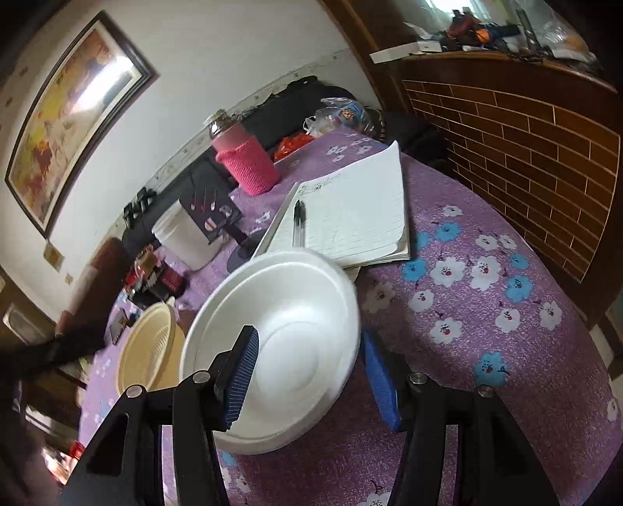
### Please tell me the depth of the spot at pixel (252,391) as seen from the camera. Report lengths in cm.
17.6 centimeters

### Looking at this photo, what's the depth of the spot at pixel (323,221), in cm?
26.2 centimeters

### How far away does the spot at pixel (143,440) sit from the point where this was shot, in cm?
4.4 centimeters

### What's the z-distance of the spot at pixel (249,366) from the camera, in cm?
10.3 centimeters

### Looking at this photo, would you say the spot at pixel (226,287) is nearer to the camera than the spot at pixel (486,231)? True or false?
false

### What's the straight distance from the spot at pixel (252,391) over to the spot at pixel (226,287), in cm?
9.3 centimeters

